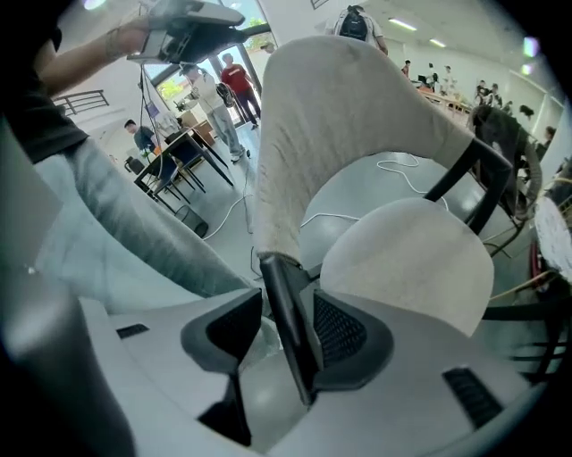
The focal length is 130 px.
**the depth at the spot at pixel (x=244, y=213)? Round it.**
110 centimetres

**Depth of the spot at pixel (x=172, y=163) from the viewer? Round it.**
140 centimetres

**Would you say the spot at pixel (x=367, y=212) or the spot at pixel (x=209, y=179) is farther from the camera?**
the spot at pixel (x=209, y=179)

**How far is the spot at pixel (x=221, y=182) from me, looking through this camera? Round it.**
157 centimetres

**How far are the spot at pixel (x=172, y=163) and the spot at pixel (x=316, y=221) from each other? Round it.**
201 centimetres

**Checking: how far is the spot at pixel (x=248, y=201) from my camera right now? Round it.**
117 centimetres

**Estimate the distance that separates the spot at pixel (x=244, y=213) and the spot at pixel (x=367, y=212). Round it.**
93 centimetres

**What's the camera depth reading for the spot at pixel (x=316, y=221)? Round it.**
87 centimetres

